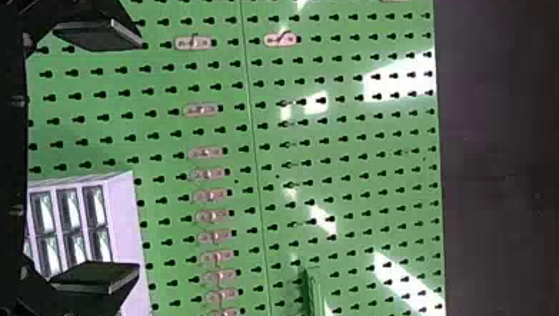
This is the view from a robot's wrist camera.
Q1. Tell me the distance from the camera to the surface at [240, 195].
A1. Roughly 743 millimetres from the viewpoint.

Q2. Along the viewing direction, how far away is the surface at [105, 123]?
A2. I'd say 682 millimetres.

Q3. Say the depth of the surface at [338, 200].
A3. Somewhere near 785 millimetres.

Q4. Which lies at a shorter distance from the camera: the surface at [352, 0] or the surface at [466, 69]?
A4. The nearer one is the surface at [352, 0].

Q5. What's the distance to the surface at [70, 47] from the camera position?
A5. 665 millimetres, roughly.

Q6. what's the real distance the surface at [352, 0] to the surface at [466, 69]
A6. I get 420 millimetres.

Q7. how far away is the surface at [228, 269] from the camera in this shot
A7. Its depth is about 752 millimetres.

